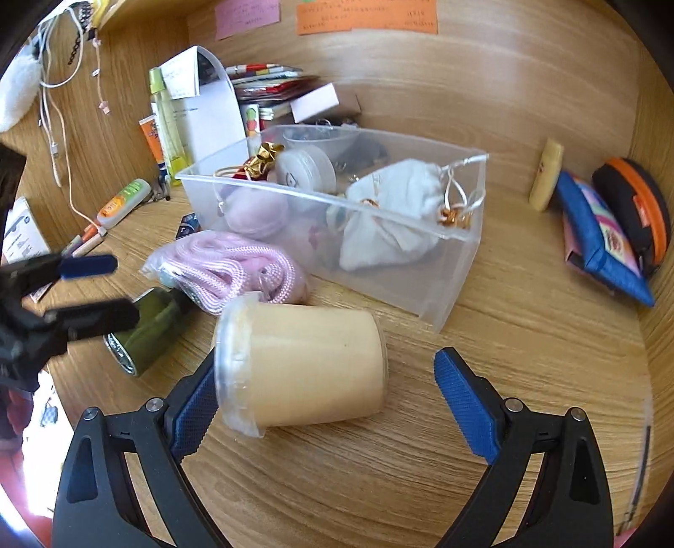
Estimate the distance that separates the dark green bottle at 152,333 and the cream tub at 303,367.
Going straight from the dark green bottle at 152,333 to the cream tub at 303,367 covers 113 mm.
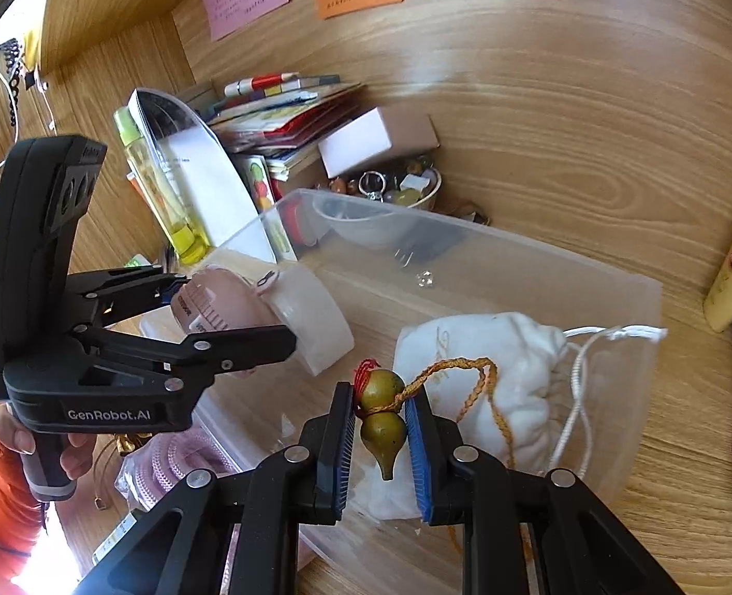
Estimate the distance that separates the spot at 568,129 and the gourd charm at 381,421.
Going straight from the spot at 568,129 to the gourd charm at 381,421 covers 238 mm.
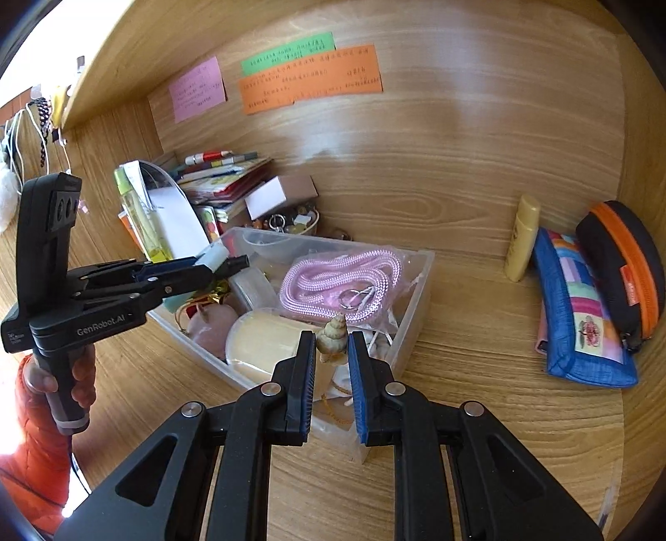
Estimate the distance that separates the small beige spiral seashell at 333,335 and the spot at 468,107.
Going straight from the small beige spiral seashell at 333,335 to the spot at 468,107 covers 275 mm.
